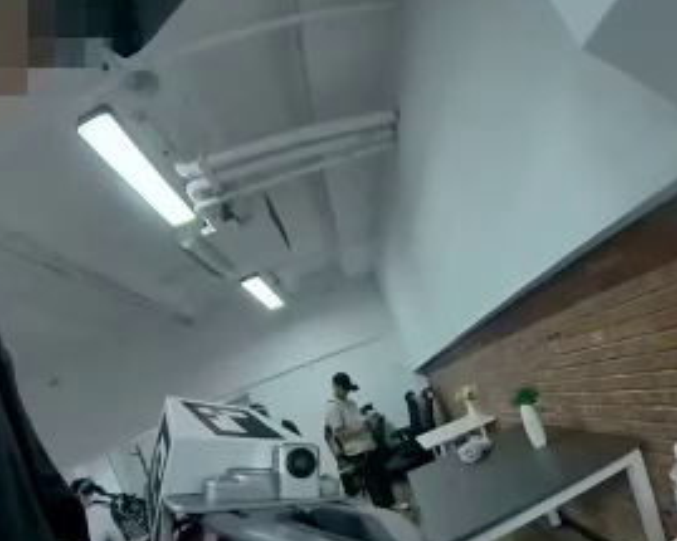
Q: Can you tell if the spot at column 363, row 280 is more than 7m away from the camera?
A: no
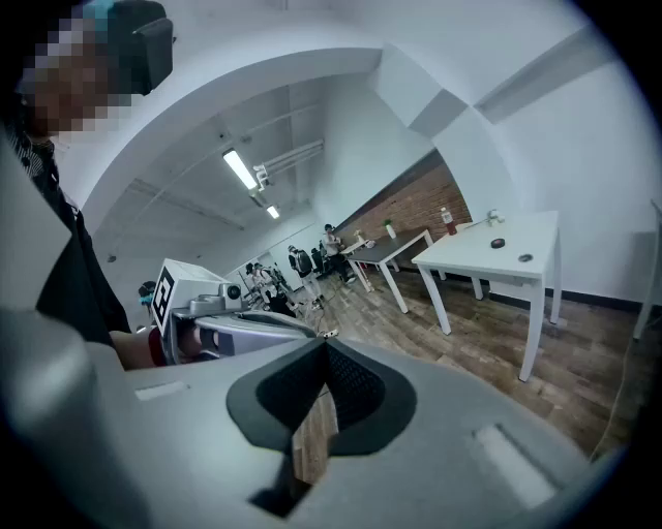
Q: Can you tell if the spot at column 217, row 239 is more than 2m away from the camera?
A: yes
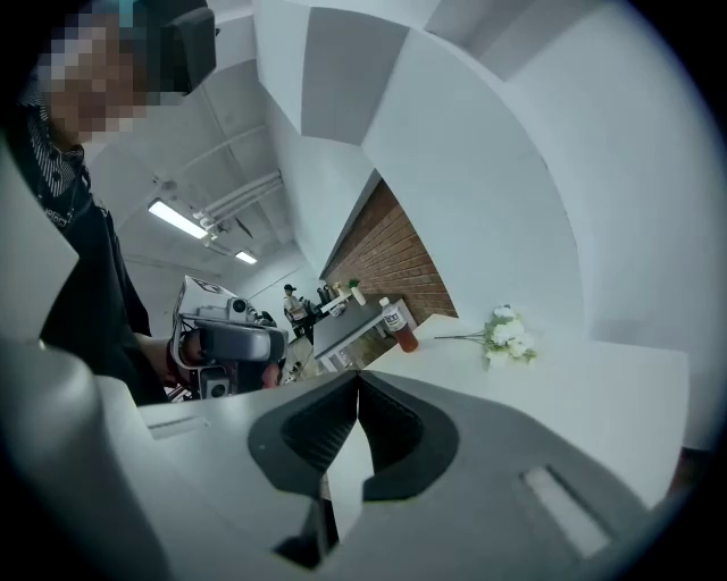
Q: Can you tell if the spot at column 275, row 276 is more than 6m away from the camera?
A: no
